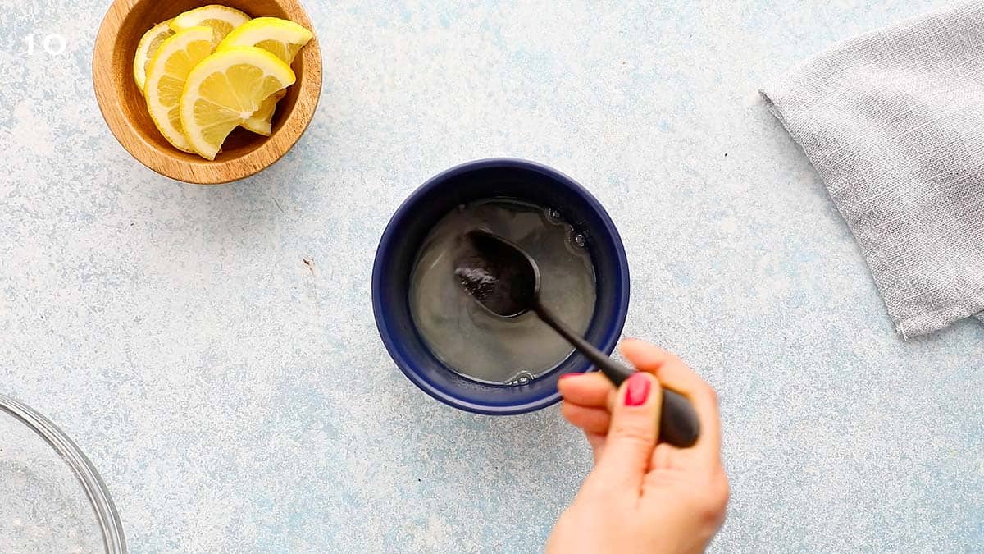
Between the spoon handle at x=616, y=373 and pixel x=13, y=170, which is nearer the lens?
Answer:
The spoon handle at x=616, y=373, I think.
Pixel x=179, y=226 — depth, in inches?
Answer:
About 27.3 in.
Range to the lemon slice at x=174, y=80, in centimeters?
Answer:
Close to 64.0 cm.
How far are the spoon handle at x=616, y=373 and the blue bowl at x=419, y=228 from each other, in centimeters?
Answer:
I get 13.8 cm.
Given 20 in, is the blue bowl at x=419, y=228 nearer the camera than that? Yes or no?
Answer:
No.
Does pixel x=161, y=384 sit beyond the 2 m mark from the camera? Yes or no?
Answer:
No.
